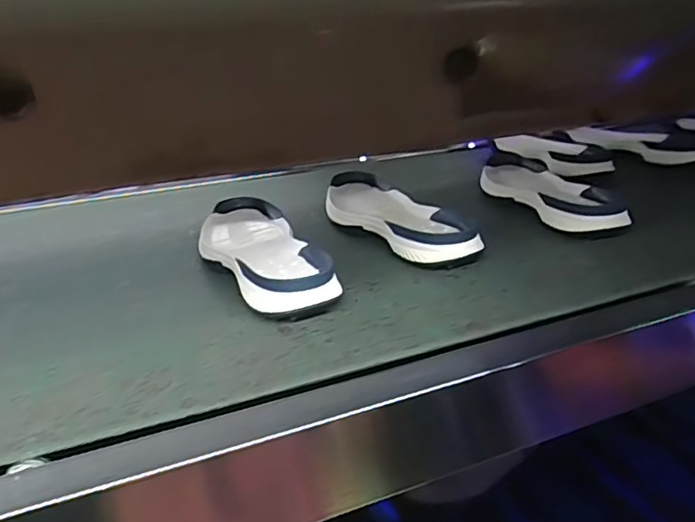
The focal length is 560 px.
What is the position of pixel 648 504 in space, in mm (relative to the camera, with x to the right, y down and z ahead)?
(488, 395, 917)

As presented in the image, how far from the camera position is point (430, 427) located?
0.834 m

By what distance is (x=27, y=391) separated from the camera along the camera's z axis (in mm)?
483

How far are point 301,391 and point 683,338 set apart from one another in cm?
88.0

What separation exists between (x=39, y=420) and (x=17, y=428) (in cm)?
1.5

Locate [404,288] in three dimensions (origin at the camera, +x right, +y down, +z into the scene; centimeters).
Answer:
(6.4, 3.0, 63.3)

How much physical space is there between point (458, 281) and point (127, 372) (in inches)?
14.38

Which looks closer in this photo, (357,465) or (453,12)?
(453,12)

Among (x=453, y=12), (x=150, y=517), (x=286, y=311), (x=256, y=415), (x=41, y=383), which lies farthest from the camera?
(x=150, y=517)

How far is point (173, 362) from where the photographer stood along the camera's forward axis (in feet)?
1.654

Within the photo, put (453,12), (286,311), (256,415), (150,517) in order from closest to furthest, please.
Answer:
(453,12) → (256,415) → (286,311) → (150,517)

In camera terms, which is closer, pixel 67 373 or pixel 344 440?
pixel 67 373

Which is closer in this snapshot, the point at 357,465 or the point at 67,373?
the point at 67,373

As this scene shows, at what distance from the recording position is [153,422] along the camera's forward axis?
0.428 metres

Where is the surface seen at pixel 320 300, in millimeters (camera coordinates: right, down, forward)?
(-29, 42, 599)

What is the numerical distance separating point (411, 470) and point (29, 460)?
22.48 inches

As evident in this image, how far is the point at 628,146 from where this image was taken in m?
1.220

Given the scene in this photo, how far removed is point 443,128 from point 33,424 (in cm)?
39.1

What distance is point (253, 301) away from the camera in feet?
1.970

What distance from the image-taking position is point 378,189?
90.9cm

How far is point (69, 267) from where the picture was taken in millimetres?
719

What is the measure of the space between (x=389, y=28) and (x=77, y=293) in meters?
0.534

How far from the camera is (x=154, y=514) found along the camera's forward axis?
79.0 cm
